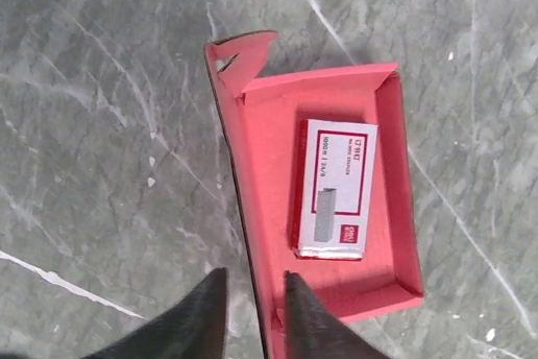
- In this wrist-cam shot, is the shallow red tray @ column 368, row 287 on the left or the right side of the fingers? Reply in plain English.
- To grasp the shallow red tray, the jaws have to slide right.
- Straight-line distance, gripper fingertips to the small red-and-white carton @ column 338, row 143 in cm? Reply in plain English.
- The distance separating the small red-and-white carton @ column 338, row 143 from the fingertips is 10.9 centimetres.
- Given the gripper's current pointing direction, how far ahead of the fingertips is the shallow red tray in cm? Reply in plain English.
- Only counting the approach direction, the shallow red tray is forward of the fingertip plane by 5.8 centimetres.
